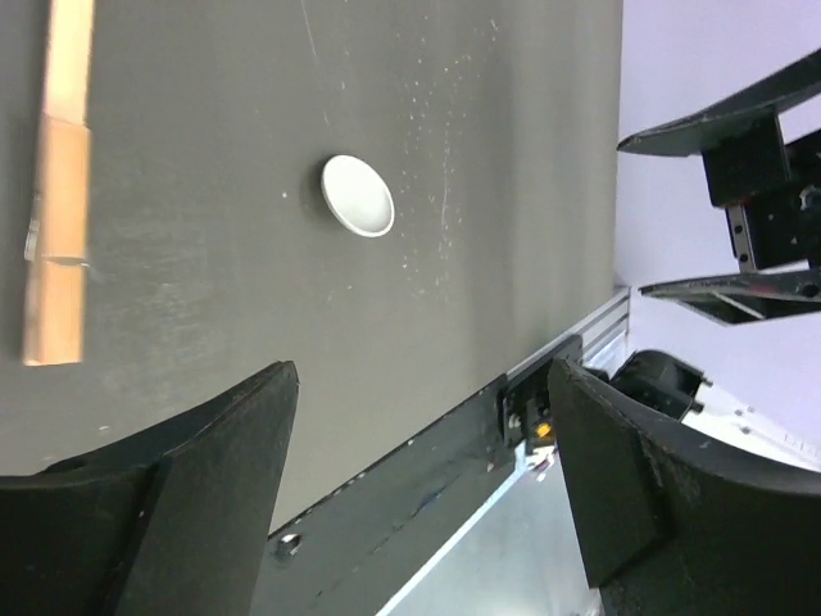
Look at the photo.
**Question:** Find: distance between gripper tips and the small white round dish near (x=357, y=195). Use cm.
**Answer:** 18.1cm

**Question:** By how much should the gripper move forward to bring its tips level with the wooden stick near (x=55, y=247)? Use cm.
**Answer:** 4.9cm

**Question:** To center the gripper on the wooden stick near (x=55, y=247), go left or right?
**Answer:** left

